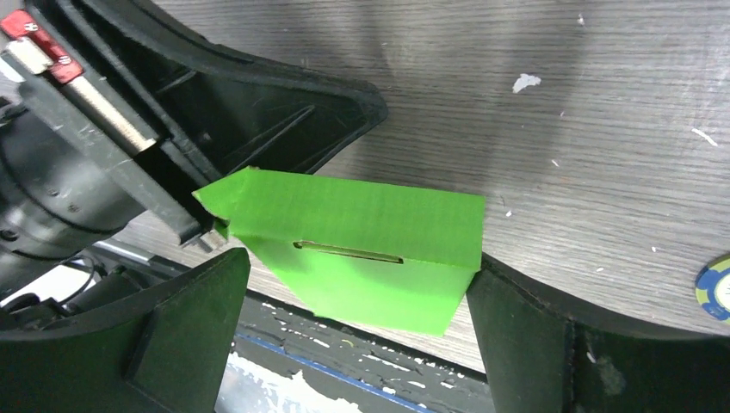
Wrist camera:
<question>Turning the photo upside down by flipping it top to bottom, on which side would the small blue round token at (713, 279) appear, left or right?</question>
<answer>right</answer>
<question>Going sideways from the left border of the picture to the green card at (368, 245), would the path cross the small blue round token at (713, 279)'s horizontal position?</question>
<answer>no</answer>
